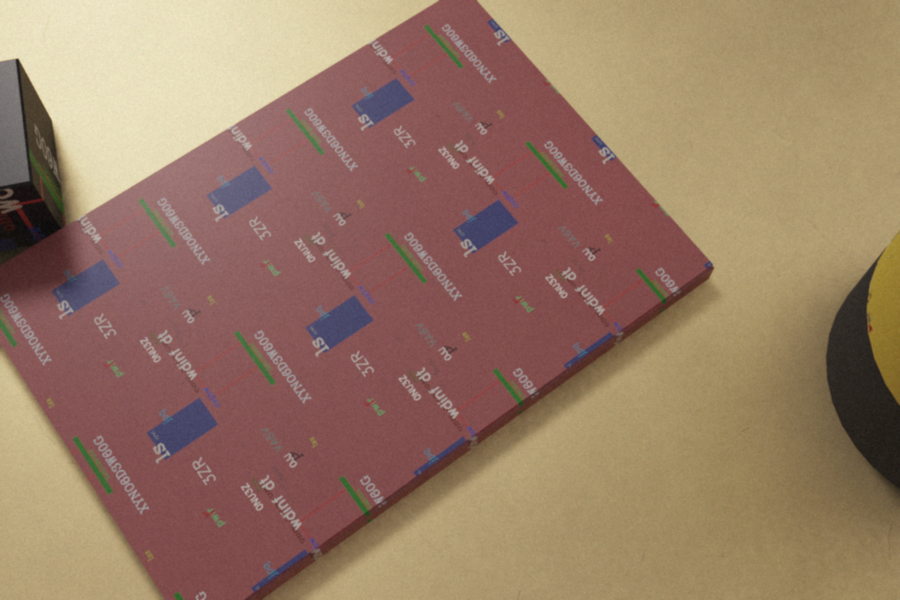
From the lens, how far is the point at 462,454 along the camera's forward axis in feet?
1.23

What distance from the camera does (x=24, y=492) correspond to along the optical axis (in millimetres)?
371

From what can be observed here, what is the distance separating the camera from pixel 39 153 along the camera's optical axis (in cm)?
38.6

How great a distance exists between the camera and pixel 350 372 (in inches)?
14.86

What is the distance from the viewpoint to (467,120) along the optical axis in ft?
1.35

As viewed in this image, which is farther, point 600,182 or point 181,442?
point 600,182

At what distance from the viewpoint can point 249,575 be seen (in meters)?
0.35

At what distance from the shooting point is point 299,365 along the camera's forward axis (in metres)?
0.38

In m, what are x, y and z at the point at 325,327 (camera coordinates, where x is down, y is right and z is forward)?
(0.009, -0.038, 0.383)

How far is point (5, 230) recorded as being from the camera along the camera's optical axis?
15.33 inches

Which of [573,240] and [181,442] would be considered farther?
[573,240]

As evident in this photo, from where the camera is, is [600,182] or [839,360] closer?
[839,360]

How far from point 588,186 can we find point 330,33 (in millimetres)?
108

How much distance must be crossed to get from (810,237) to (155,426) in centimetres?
21.6

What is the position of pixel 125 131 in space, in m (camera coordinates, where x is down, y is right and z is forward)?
(-0.057, -0.109, 0.419)

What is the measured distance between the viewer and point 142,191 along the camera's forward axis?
0.40 meters

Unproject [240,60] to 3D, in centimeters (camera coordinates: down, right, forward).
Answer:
(-8.3, -7.2, 43.1)

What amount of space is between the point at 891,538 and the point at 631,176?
0.14 m

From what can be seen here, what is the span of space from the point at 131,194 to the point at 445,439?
0.13 metres

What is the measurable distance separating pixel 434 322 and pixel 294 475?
0.06 meters

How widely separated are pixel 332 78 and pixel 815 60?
0.549ft
